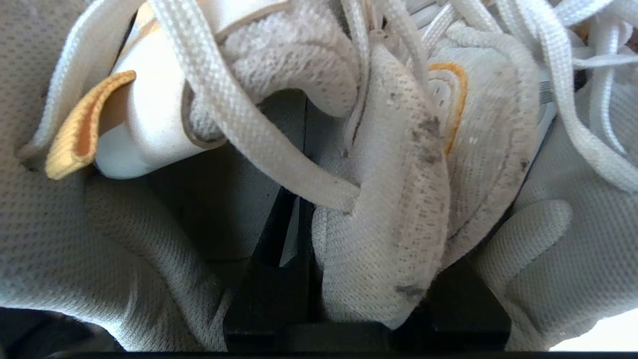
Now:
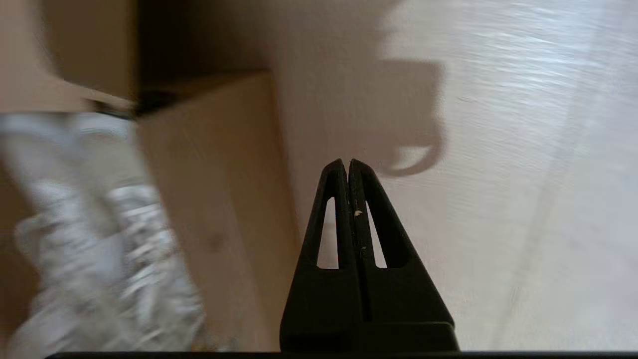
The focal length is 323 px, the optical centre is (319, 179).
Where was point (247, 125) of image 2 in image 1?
out of view
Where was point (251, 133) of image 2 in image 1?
out of view
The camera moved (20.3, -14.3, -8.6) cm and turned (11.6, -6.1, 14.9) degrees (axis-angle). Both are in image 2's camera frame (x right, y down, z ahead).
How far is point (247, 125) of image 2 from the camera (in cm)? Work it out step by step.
In image 1: out of view, so can't triangulate
Estimated depth ≈ 18.8 cm
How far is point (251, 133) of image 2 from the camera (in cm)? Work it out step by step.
In image 1: out of view, so can't triangulate
Estimated depth ≈ 19.3 cm
